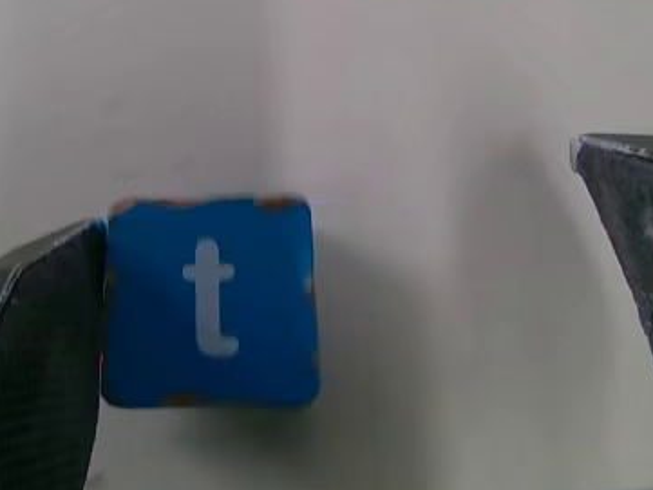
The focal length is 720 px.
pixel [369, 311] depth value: 4.5 inches
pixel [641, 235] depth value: 3.6 inches
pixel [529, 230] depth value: 4.7 inches
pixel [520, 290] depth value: 4.6 inches
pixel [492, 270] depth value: 4.7 inches
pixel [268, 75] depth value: 4.9 inches
